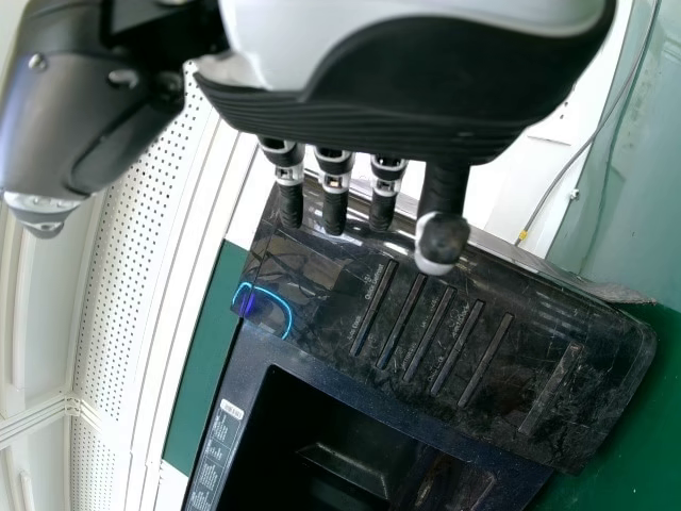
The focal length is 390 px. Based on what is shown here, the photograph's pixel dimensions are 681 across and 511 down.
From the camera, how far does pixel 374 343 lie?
0.745 feet

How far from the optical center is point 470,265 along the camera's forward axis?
0.687 feet

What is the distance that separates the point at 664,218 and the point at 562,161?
1.130 feet

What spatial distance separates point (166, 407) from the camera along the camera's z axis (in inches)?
25.88

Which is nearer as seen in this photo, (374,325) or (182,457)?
(374,325)

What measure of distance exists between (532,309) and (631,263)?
6.42 inches

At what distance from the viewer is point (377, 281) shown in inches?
8.86

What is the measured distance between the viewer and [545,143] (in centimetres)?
58.3

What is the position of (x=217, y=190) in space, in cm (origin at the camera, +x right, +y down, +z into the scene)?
(-23.5, -6.9, 63.9)

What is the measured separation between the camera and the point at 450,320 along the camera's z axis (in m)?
0.213

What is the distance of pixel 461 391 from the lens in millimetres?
213

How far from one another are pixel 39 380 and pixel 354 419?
0.665m

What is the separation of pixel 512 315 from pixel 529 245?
41.5 centimetres

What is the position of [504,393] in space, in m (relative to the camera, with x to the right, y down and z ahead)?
(0.087, 0.095, 0.204)

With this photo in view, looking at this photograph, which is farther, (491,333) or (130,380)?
(130,380)

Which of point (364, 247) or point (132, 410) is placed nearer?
point (364, 247)

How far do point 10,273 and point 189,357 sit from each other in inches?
14.44

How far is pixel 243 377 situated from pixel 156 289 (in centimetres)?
48.4

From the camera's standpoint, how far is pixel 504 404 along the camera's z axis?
20.4 cm

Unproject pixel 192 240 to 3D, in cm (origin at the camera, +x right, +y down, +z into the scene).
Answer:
(-28.6, 1.7, 64.7)

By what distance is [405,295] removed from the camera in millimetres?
221
